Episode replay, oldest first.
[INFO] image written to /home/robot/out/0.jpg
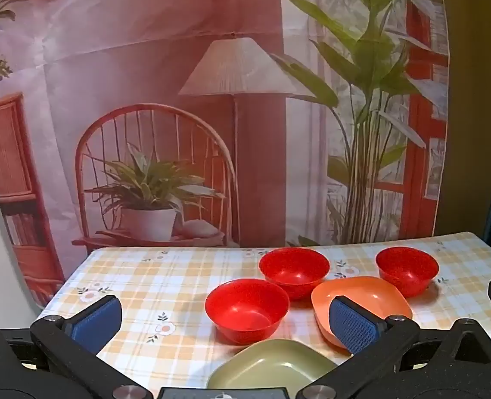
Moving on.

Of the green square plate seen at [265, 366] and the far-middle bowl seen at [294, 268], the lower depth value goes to the green square plate.
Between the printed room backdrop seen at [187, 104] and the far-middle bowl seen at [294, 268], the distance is 45.4 cm.
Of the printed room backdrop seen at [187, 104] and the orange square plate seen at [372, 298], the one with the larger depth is the printed room backdrop.
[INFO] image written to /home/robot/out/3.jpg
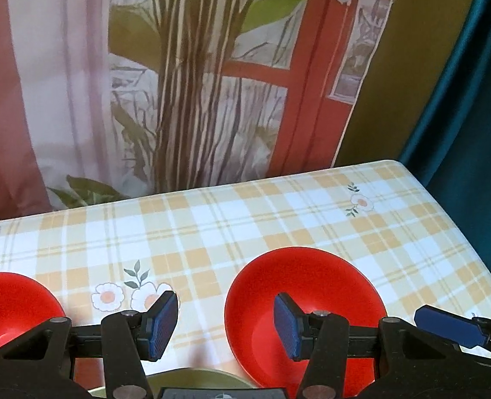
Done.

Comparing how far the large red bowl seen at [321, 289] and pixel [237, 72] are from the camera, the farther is pixel [237, 72].
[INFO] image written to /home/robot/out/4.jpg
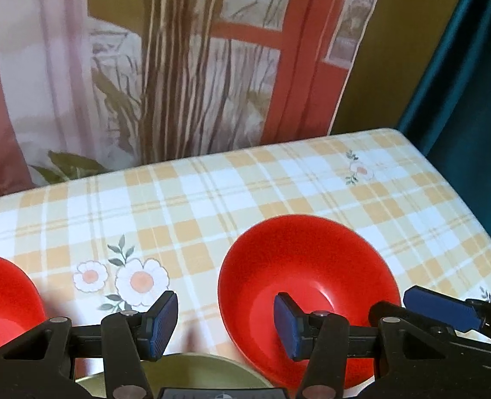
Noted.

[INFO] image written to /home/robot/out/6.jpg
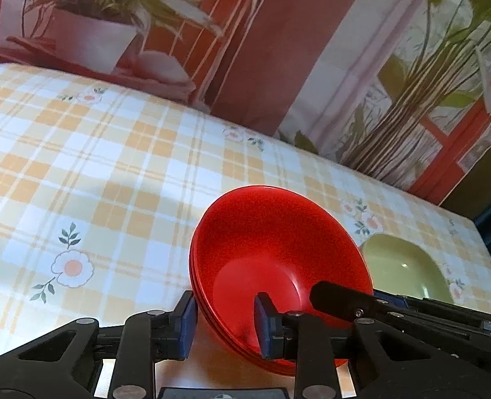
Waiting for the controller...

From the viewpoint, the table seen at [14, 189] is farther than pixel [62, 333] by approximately 16.2 cm.
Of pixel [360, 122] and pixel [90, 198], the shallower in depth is pixel [90, 198].
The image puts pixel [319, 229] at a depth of 21.3 cm.
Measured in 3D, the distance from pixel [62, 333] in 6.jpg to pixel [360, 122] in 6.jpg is 56.3 cm.
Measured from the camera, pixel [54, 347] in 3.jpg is 6.6 cm away.
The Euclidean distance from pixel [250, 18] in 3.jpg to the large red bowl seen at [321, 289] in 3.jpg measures 27.7 cm.
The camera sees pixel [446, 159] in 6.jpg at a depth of 57.2 cm.
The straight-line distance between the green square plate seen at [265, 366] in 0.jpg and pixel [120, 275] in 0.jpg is 39.0 cm.
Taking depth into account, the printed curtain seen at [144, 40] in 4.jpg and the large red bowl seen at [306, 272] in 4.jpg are 26.6 cm apart.
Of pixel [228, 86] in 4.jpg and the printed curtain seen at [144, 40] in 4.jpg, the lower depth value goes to the printed curtain seen at [144, 40] in 4.jpg.
